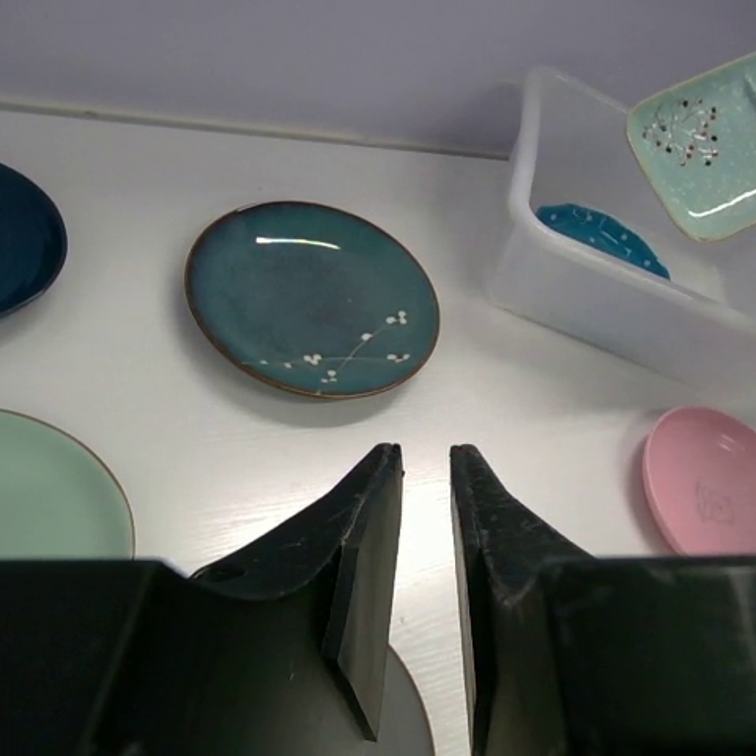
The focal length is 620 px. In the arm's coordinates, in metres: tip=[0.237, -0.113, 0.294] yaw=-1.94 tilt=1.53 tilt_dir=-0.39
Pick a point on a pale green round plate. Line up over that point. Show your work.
Pale green round plate: pixel (24, 492)
Where the gripper would land: (263, 683)
Gap right in the image ≈ -0.158 m
Gap up in the image ≈ 0.093 m
Image right, in the arm's axes = (cos(yaw), sin(yaw)) = (cos(-1.94), sin(-1.94)) = (-0.361, -0.933)
Image up, in the arm's axes = (-sin(yaw), cos(yaw)) = (0.933, -0.361)
Move = gap right · image right + gap up · image up = -0.158 · (-0.361, -0.933) + 0.093 · (0.933, -0.361) = (0.144, 0.114) m
Target = tip + move = (0.237, -0.113) + (0.144, 0.114) = (0.381, 0.001) m
Distance to move = √(0.144² + 0.114²) = 0.184 m
Lined up before moving (within 0.02 m)? 0.184 ≥ 0.02, so no
